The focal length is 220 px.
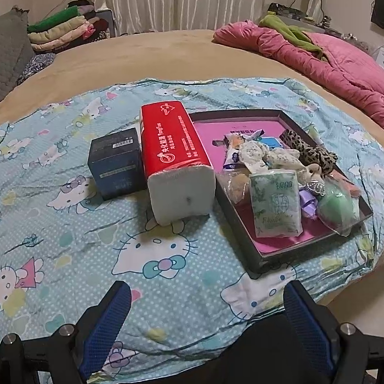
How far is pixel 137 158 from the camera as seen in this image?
305 mm

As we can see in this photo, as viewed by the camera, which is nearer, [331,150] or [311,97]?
[331,150]

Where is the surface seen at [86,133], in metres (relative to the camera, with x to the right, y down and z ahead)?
(-0.237, -0.137, 0.452)

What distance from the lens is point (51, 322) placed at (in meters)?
0.190

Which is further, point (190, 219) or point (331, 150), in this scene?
point (331, 150)

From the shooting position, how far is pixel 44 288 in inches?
8.60

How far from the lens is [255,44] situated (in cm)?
93.9

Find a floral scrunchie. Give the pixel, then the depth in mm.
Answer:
[255,153], 299 mm

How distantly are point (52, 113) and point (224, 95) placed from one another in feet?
1.604

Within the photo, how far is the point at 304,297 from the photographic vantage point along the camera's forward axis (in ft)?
0.282

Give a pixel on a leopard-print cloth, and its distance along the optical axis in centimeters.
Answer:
(311, 153), 28.9 centimeters

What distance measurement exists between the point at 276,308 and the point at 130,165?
0.888 ft

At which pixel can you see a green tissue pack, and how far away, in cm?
(275, 201), 24.0 cm

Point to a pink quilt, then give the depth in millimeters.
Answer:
(349, 78), 661 millimeters

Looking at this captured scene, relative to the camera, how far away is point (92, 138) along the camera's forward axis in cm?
44.0

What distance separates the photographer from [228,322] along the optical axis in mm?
213

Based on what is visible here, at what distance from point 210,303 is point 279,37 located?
1.197 metres

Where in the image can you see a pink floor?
(261,241)

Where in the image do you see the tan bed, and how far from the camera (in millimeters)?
[138, 57], 864 millimeters

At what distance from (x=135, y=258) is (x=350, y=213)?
295 millimetres

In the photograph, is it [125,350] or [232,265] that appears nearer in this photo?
[125,350]

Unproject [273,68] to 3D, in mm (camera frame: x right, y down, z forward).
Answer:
(334, -551, 817)

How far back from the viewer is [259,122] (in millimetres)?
464
